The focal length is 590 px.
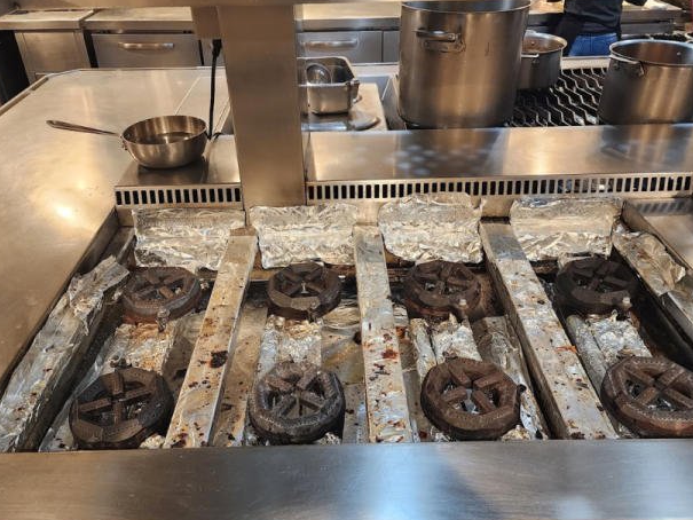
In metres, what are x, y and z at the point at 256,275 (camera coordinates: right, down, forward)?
(-0.20, 0.03, 1.30)

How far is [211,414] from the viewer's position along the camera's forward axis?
90 cm

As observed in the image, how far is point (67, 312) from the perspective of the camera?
3.57 ft

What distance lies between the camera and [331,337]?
116 cm

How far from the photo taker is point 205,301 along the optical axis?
1249 millimetres

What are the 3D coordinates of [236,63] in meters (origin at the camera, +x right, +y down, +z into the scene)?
(-0.22, -0.39, 1.20)

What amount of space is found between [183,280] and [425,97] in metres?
0.81

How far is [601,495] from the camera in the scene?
2.48 ft

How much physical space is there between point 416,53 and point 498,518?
117 centimetres

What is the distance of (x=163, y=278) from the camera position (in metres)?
1.20

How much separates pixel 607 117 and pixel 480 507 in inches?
49.8

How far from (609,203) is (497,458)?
2.54 feet

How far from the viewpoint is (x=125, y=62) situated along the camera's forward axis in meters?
3.79

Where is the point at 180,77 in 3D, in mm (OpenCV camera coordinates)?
(-605, -664, 2178)

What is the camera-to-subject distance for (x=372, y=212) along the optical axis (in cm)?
137

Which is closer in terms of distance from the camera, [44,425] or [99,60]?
[44,425]

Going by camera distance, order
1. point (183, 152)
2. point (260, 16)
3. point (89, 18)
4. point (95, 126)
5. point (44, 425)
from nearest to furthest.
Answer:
point (44, 425), point (260, 16), point (183, 152), point (95, 126), point (89, 18)

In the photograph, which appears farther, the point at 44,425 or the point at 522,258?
the point at 522,258

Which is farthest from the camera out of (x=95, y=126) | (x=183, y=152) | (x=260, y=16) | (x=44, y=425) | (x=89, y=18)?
(x=89, y=18)

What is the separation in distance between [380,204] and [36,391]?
31.2 inches

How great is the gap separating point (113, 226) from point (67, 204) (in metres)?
0.13

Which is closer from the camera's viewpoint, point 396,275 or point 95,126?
point 396,275

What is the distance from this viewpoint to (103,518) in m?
0.74
